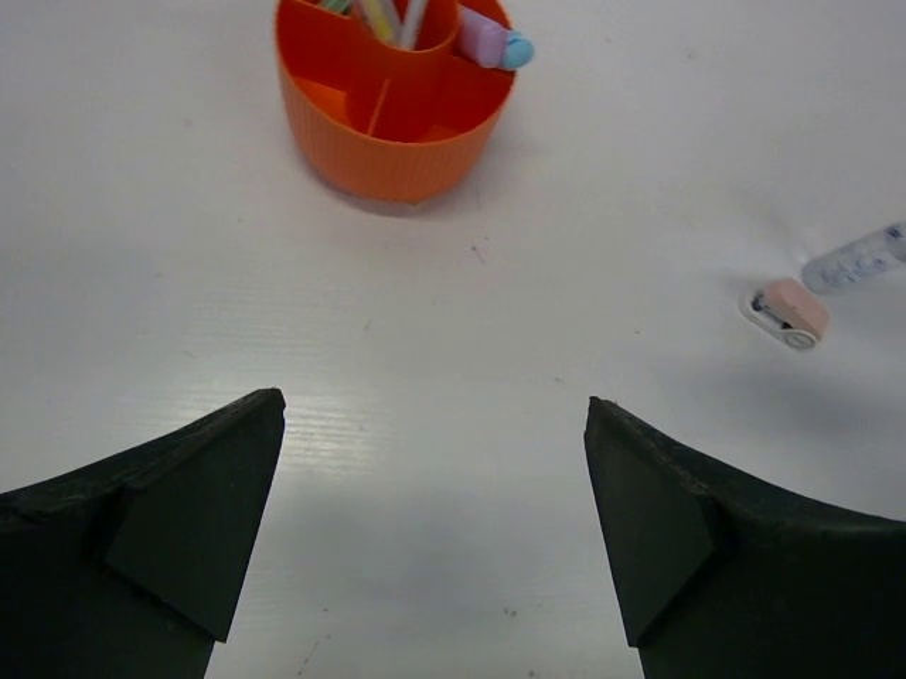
Q: Along the direction of approach, how far does the orange organizer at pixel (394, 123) lie ahead of the tips in m? Roughly is fine. Tell me briefly.
A: The orange organizer is 0.26 metres ahead.
Q: From the jaws, how far left or right is the orange organizer in m? Roughly is fine. Reply in plain English.
A: 0.03 metres to the left to line up with the orange organizer.
Q: Are my finger tips less than 0.6 metres off from the pink eraser block at pixel (787, 296)? Return a boolean.
A: true
